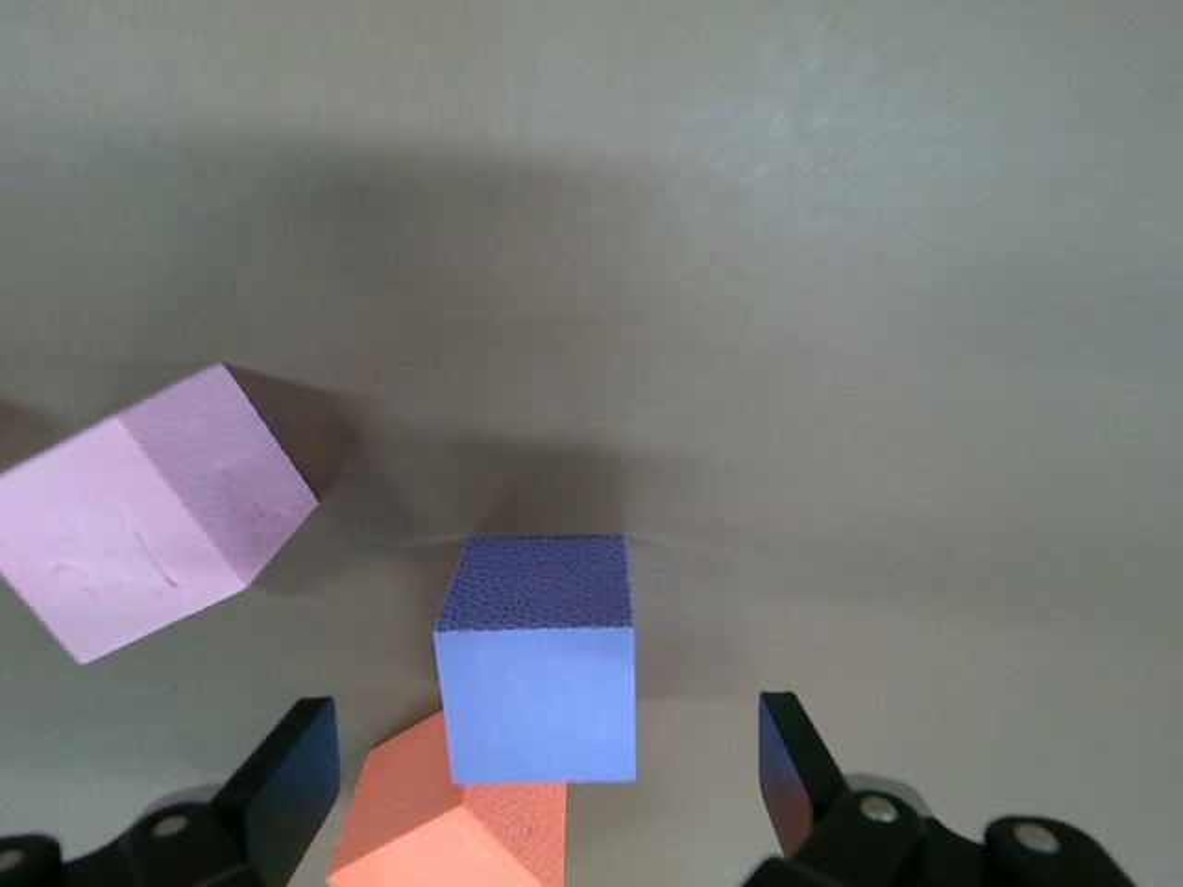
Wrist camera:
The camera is 23.7cm above the tabletop.
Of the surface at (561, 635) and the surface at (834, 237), the surface at (561, 635) is higher.
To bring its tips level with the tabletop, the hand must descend 10.4cm.
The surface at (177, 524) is 5.9cm above the tabletop.
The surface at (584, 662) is 5.7cm above the tabletop.
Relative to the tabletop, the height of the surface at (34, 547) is 5.9cm.
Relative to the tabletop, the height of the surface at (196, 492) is 5.1cm.
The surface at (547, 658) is 5.7cm above the tabletop.
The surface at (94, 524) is 5.9cm above the tabletop.
